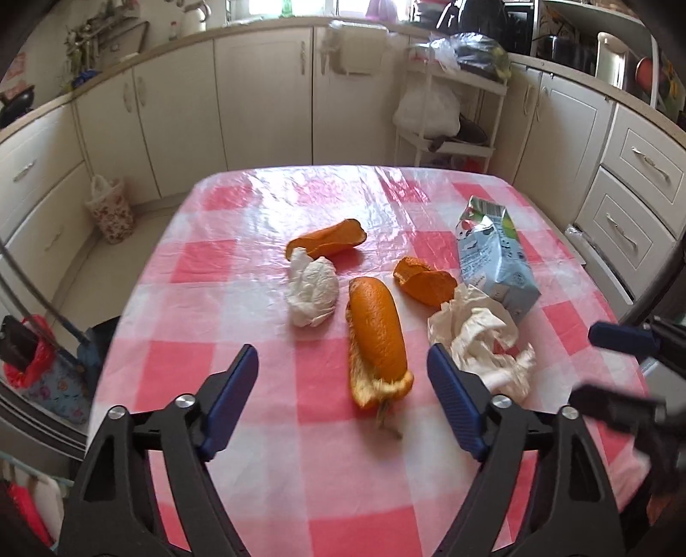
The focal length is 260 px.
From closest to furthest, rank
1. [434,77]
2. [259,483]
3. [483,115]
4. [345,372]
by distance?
[259,483], [345,372], [434,77], [483,115]

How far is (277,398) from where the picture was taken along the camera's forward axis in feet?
0.45

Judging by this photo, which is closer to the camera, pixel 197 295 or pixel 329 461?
pixel 329 461

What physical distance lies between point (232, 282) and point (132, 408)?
127 millimetres

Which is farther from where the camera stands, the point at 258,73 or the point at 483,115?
the point at 483,115

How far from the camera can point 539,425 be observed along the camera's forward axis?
0.06 metres

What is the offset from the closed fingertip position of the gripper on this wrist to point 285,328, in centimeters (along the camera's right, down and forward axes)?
(-3.7, -0.1, 4.2)

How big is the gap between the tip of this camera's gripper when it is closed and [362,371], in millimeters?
26

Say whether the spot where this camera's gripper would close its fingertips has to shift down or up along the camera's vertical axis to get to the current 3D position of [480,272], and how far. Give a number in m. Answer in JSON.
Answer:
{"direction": "up", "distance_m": 0.039}

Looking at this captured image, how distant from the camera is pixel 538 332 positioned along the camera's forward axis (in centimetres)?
17.2

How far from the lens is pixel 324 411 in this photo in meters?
0.14

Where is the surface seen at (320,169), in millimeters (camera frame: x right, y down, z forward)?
(-28, -152, 346)

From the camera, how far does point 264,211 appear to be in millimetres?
268

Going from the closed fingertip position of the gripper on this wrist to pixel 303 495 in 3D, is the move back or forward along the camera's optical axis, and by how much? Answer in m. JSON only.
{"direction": "back", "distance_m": 0.032}

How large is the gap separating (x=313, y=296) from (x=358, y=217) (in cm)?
12.2

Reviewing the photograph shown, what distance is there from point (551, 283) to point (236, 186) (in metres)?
0.39

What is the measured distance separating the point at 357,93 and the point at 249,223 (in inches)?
34.54

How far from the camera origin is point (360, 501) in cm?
9.8

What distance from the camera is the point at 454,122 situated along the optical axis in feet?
2.36

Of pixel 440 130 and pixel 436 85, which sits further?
pixel 440 130

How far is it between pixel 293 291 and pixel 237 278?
0.06 metres

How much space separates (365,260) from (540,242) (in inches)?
9.28

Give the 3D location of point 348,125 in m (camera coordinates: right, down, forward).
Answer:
(0.032, -0.608, 0.928)

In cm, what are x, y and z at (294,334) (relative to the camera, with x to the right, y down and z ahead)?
(-3.1, 3.8, 17.0)

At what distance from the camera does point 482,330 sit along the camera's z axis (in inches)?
5.08

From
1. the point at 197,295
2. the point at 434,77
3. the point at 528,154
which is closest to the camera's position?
the point at 197,295

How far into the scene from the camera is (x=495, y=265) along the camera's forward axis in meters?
0.16
